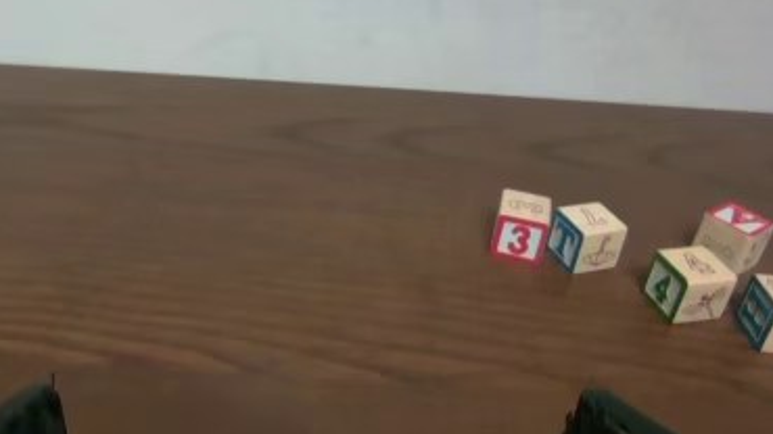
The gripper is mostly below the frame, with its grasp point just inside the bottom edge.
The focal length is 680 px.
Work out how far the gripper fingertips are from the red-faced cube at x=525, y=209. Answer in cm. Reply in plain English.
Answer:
The gap from the gripper tips to the red-faced cube at x=525, y=209 is around 33.2 centimetres.
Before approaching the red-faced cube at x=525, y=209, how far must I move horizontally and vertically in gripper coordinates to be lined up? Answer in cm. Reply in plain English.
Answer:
In the gripper's own frame, pointing the fingers straight at the red-faced cube at x=525, y=209 calls for a shift of 12.2 centimetres to the right and 11.9 centimetres down.
